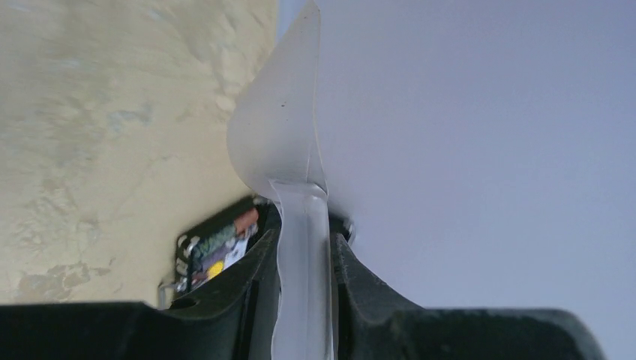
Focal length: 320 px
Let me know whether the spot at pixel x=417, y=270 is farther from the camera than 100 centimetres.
No.
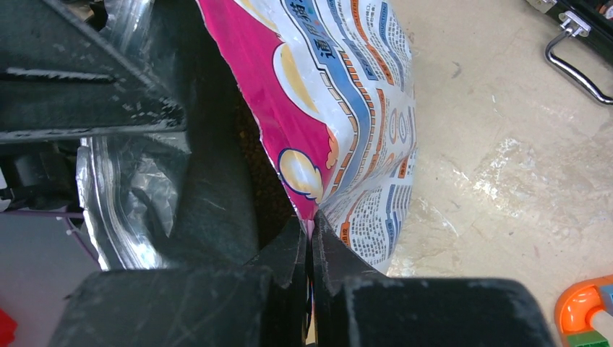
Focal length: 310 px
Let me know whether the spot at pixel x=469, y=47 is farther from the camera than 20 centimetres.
Yes.
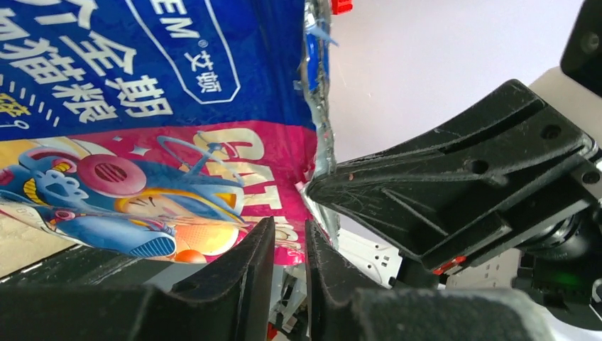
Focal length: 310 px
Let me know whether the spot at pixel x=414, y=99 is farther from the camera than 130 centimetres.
No.
